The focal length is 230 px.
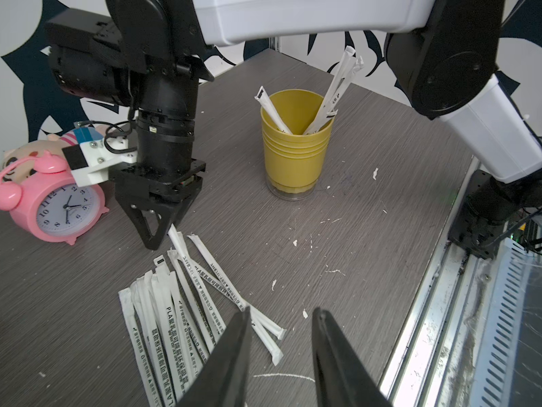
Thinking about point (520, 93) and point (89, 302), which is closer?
point (89, 302)

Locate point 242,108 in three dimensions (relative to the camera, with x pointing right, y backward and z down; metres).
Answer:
(-0.076, -0.616, -0.245)

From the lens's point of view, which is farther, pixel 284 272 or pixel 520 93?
pixel 520 93

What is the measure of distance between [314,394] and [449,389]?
0.168m

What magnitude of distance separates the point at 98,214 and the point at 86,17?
30.5 cm

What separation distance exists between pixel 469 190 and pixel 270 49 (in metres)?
0.751

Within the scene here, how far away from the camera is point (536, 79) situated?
482 millimetres

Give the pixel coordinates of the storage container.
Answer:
(294, 148)

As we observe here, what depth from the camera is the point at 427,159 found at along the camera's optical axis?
0.501 metres

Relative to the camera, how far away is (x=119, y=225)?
41.6 centimetres

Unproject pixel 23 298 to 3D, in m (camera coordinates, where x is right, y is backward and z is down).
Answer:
(-0.362, -0.350, 0.130)

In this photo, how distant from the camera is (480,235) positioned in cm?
38.1

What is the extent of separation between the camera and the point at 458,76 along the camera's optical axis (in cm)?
19.9

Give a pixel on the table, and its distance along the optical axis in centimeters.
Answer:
(369, 246), 39.0 centimeters

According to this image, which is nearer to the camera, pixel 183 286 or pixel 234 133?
pixel 183 286

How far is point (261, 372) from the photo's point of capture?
0.297 meters

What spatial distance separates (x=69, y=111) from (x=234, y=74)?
43.9 centimetres

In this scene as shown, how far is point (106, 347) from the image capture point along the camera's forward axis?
0.315 m

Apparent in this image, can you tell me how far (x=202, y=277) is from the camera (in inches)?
14.24
